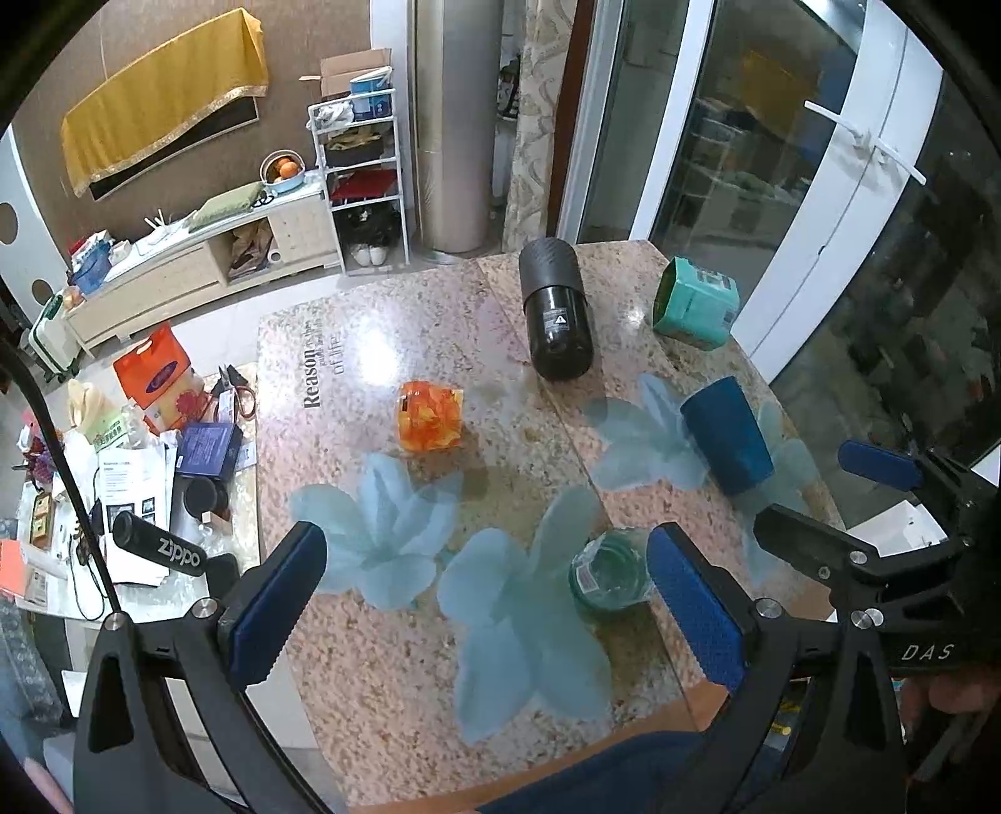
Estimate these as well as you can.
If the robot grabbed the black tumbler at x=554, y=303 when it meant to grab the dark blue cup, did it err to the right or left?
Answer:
left
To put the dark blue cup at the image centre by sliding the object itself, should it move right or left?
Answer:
left
